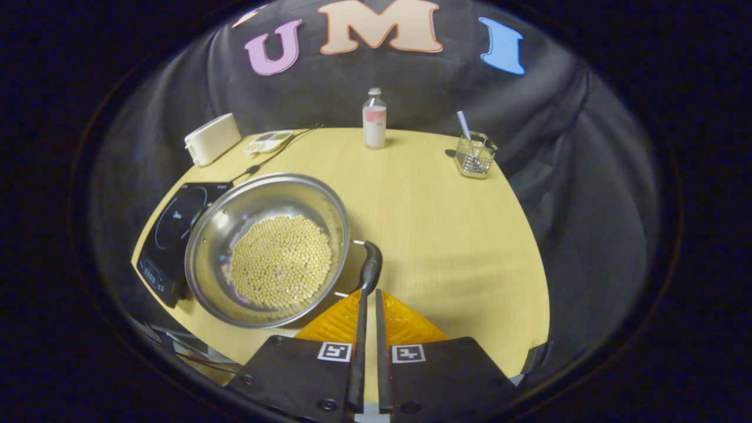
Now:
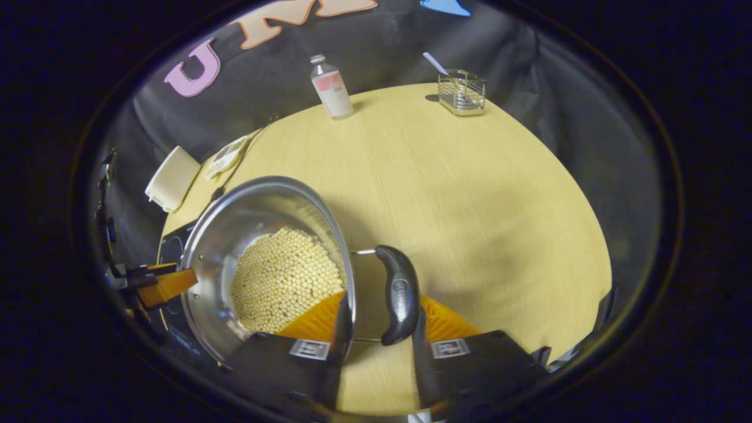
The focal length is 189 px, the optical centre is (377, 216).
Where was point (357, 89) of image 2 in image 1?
[395, 124]
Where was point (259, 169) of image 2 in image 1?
[295, 164]
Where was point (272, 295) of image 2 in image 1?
[272, 259]
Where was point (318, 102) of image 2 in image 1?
[360, 126]
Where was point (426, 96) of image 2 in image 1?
[446, 150]
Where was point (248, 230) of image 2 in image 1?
[273, 207]
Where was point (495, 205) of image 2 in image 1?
[456, 247]
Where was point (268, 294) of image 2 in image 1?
[269, 258]
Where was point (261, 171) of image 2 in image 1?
[296, 166]
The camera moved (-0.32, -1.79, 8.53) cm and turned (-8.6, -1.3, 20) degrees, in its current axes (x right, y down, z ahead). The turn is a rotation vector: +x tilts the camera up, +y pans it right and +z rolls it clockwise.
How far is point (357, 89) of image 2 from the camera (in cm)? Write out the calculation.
Same point in image 1: (395, 124)
Lens distortion: too large to triangulate
Estimated depth ≈ 43.7 cm
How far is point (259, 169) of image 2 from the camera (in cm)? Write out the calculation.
Same point in image 1: (295, 164)
Lens distortion: too large to triangulate
Estimated depth ≈ 31.3 cm
